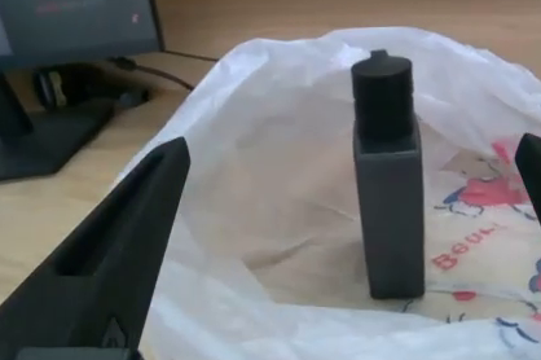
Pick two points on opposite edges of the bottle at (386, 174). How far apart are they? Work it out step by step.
Real size ~ 3.3 cm
Opposite edges: (356, 176), (422, 172)
Size in the image = sqrt((422 - 356)**2 + (176 - 172)**2) = 66 px
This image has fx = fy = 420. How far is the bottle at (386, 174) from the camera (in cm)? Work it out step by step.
Distance = focal length * real size / size in the image = 420 * 3.3 / 66 = 21.0 cm
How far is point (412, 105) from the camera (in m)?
0.215
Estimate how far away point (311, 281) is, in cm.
27.8
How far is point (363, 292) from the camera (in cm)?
26.6
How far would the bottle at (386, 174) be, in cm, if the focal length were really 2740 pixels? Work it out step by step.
Distance = focal length * real size / size in the image = 2740 * 3.3 / 66 = 137.0 cm
